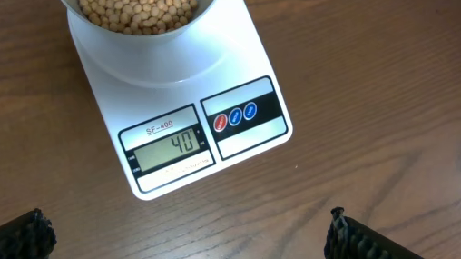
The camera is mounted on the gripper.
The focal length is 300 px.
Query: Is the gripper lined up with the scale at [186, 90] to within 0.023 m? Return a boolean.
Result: true
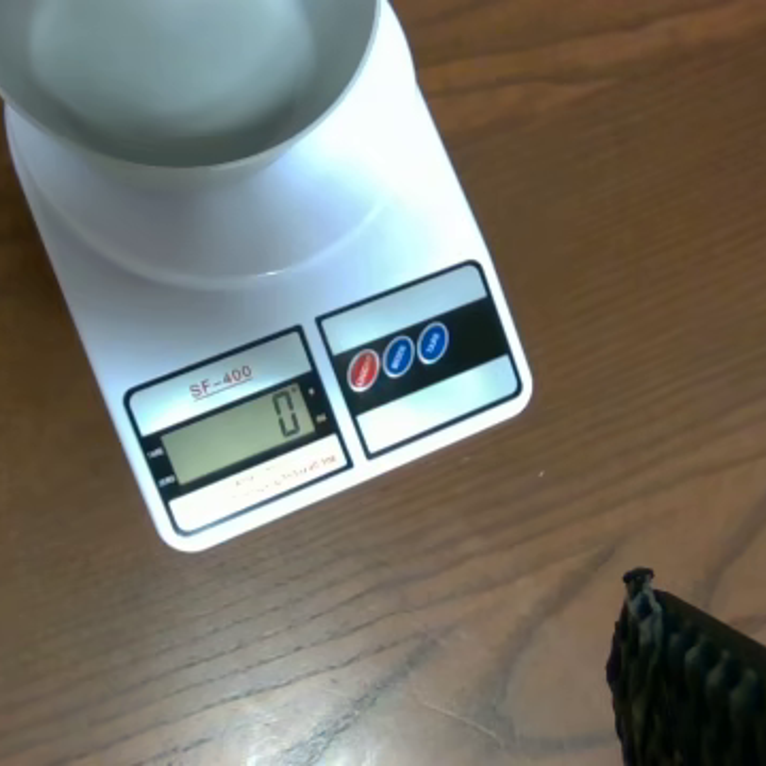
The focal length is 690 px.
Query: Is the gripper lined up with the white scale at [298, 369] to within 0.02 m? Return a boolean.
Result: false
